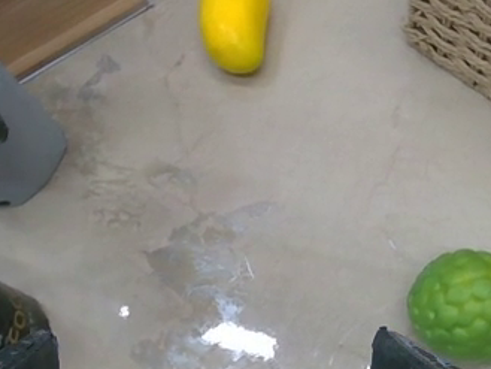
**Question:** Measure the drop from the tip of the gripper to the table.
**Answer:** 30.0 cm.

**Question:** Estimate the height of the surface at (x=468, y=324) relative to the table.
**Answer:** 6.1 cm.

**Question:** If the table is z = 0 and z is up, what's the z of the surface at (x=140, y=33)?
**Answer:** 0.0 cm.

